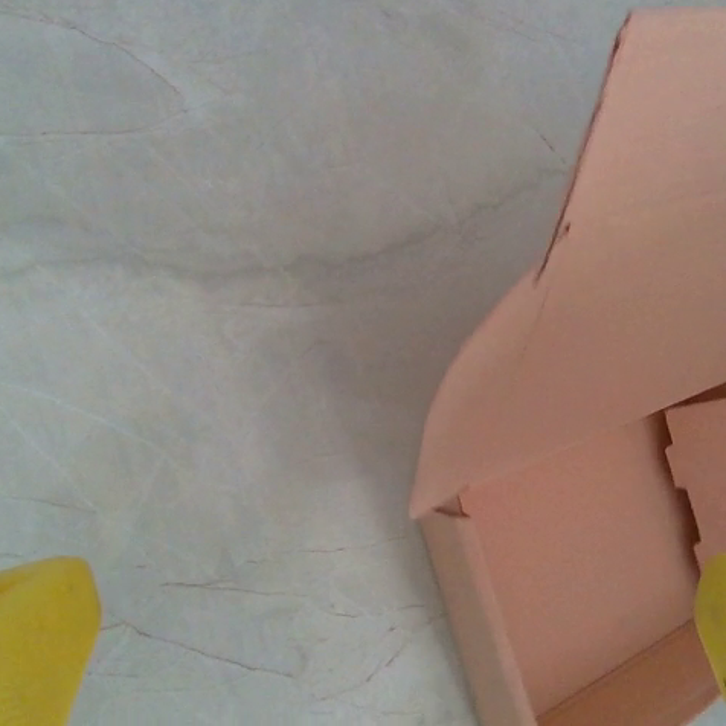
The gripper needs to line up with the paper box @ column 598, row 455; what side-to-side move does that take? Use inches. -> 3.6 inches to the right.
Moving forward 11 inches along where it's aimed, does the hand stay short of the paper box @ column 598, row 455? -> No.
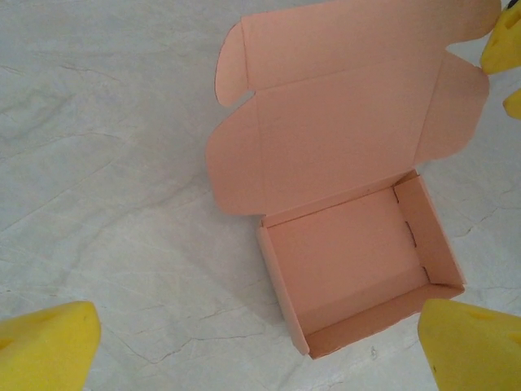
The gripper needs to line up with the paper box @ column 362, row 98; what side-to-side move does that take? Use inches. -> 2.7 inches to the right.
Moving forward 10 inches along where it's aimed, does the hand stay short of the paper box @ column 362, row 98? -> No.
